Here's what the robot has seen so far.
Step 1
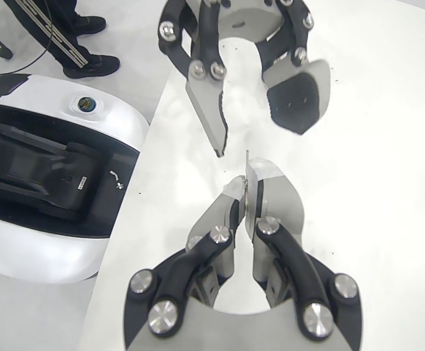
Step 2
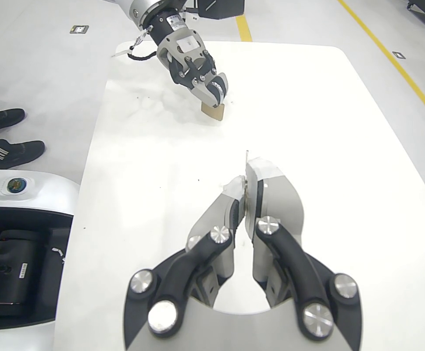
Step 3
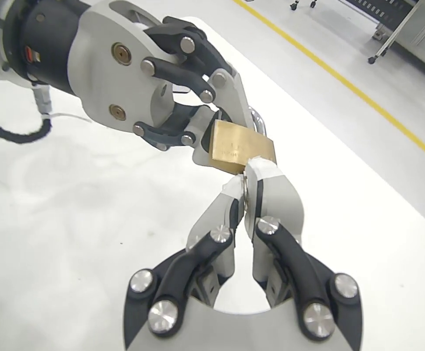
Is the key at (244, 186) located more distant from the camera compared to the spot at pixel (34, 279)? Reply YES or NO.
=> NO.
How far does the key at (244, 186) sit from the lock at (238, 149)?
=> Approximately 1.0 inches.
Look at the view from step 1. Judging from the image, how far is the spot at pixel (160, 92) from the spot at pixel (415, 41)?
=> Approximately 39.8 inches.
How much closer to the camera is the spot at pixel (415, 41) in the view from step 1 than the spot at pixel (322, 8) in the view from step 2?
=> 87.8 inches.
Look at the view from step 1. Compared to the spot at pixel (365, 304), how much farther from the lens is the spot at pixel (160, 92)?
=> Approximately 34.5 inches.
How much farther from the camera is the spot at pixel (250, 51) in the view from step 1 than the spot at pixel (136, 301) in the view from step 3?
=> 9.8 inches.
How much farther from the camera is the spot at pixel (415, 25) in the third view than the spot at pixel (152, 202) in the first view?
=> 66.4 inches.
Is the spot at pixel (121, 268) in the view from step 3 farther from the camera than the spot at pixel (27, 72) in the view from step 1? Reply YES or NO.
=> NO.
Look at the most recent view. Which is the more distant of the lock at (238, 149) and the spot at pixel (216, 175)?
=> The spot at pixel (216, 175).
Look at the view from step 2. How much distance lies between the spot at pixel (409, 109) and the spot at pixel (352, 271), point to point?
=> Approximately 84.7 inches.
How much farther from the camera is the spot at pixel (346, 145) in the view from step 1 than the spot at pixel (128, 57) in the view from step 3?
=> 5.9 inches.
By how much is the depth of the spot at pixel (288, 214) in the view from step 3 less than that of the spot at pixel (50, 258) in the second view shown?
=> 22.3 inches.
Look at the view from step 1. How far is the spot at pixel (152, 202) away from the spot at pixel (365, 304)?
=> Approximately 11.0 inches.
